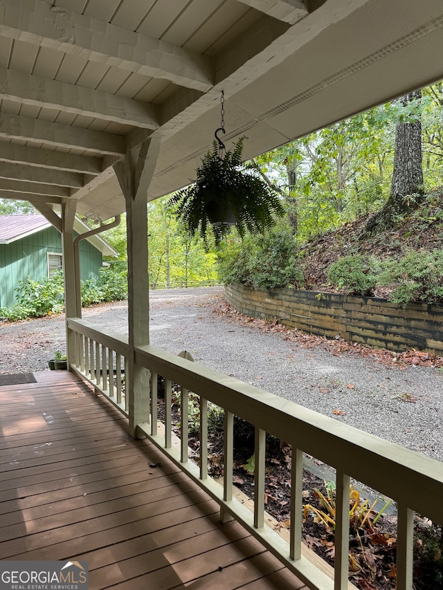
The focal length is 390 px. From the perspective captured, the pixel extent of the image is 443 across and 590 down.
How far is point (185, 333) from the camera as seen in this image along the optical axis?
326 inches

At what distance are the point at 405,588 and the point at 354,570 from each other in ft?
3.61

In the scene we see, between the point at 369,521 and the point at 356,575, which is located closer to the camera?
the point at 356,575

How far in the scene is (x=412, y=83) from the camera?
172 cm

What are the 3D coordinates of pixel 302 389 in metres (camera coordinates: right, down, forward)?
(0.95, 1.11, 4.61)

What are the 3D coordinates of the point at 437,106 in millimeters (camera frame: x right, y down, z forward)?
(4278, -3723, 7781)

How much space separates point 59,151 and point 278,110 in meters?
2.09

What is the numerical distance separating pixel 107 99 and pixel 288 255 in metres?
6.15

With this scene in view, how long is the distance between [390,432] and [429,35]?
3.05 metres

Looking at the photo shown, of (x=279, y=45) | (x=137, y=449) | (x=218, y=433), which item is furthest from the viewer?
(x=218, y=433)

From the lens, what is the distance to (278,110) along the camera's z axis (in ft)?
7.02

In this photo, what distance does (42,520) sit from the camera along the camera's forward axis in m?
2.05

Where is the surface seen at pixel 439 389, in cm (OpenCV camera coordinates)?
(235, 101, 423)

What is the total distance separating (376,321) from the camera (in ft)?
18.6

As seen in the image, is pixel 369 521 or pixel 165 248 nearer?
pixel 369 521

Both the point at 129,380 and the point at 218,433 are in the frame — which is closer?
the point at 129,380

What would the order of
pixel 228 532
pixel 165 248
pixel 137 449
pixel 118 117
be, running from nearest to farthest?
pixel 228 532 < pixel 118 117 < pixel 137 449 < pixel 165 248

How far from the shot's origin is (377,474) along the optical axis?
1.17 metres

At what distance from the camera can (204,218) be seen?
212 centimetres

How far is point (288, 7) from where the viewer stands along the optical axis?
50.3 inches

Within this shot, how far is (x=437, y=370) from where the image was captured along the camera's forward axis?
469 centimetres

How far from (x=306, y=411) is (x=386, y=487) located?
1.43ft

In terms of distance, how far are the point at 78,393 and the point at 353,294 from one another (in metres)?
4.18
